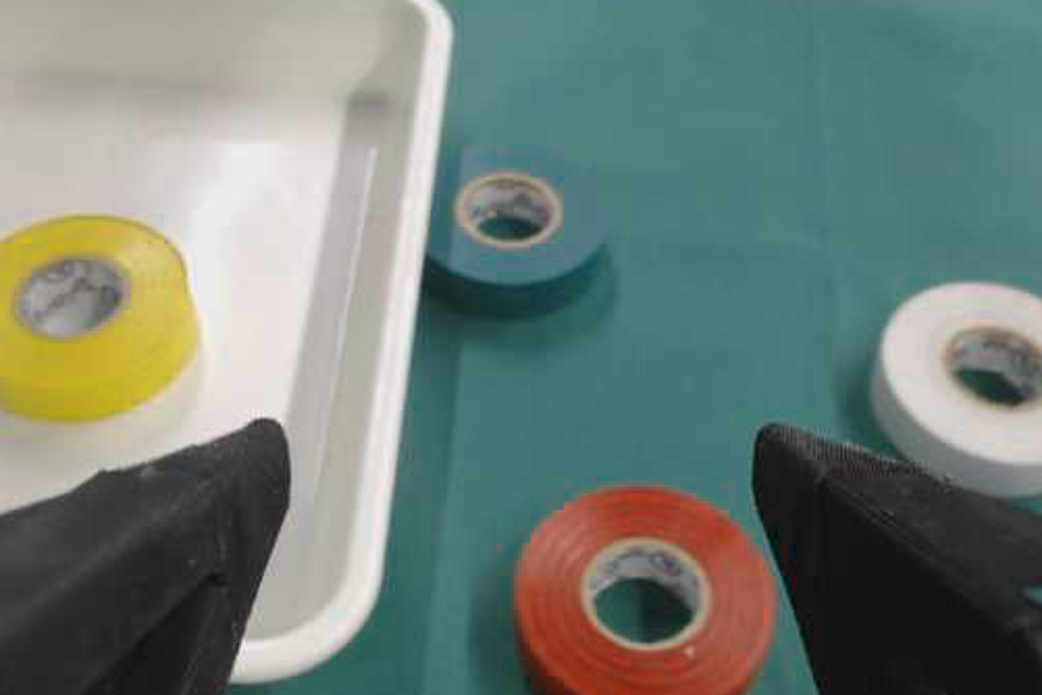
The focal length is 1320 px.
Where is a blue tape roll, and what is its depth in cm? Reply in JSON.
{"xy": [518, 254], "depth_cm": 45.4}
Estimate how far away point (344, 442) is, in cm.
40.7
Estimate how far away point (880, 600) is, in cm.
12.2
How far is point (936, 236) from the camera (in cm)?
49.3
